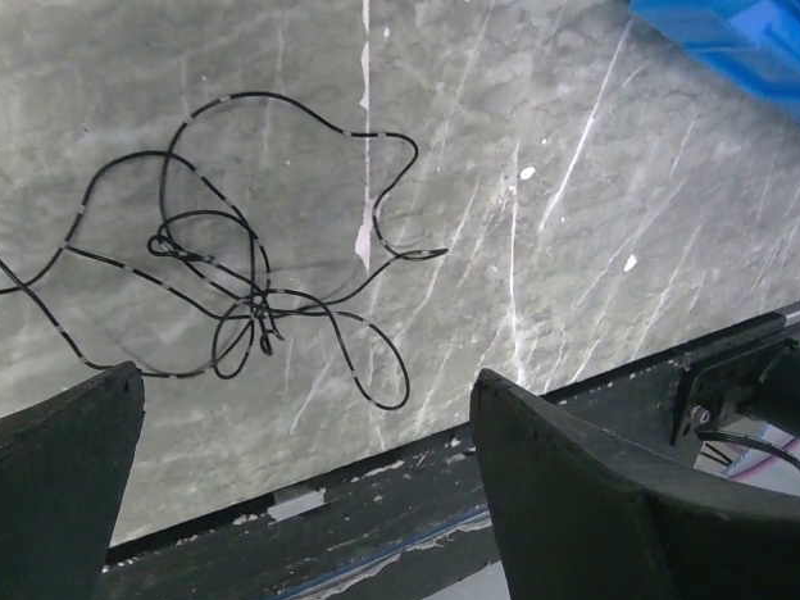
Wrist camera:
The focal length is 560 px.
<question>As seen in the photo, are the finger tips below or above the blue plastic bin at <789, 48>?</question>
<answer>below</answer>
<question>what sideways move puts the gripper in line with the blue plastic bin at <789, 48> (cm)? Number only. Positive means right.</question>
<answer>18.4</answer>
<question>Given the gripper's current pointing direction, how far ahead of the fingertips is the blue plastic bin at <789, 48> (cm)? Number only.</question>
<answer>13.6</answer>
